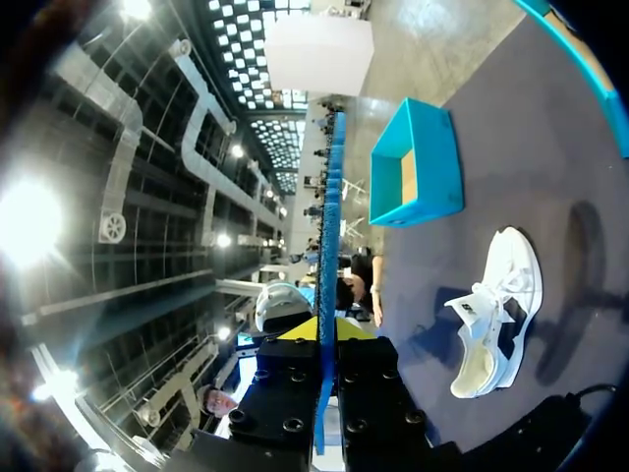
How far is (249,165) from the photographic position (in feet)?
22.150

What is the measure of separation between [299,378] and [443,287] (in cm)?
52.4

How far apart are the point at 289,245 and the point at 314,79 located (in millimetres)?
5230

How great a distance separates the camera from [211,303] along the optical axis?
566.2cm

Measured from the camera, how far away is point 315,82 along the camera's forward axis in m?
4.446

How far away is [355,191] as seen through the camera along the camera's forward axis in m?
4.632

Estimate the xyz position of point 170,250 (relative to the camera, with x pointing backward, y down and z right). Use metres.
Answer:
(-4.050, 0.217, -3.928)

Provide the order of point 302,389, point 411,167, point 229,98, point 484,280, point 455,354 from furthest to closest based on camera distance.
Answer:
1. point 229,98
2. point 411,167
3. point 455,354
4. point 484,280
5. point 302,389

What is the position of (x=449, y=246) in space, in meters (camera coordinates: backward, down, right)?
(-0.469, 0.012, 0.313)

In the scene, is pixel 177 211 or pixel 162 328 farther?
pixel 177 211

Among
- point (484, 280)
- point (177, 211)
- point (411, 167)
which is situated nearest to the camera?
point (484, 280)

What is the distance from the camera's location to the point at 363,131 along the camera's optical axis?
4.290 m

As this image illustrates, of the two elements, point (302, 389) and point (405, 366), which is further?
point (405, 366)

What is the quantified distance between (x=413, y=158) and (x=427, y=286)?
0.458 metres

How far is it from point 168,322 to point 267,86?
23.437 feet

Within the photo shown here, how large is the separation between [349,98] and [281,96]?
7.116 ft

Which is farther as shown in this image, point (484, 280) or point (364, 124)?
point (364, 124)

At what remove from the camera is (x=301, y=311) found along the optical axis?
9.90 inches

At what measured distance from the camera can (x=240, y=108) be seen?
18.966 feet

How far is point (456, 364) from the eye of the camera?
0.356 m

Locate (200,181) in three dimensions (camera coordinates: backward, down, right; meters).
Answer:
(-4.985, -1.738, -3.685)

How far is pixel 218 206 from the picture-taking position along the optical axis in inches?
236.76

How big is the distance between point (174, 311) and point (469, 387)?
19.007 ft
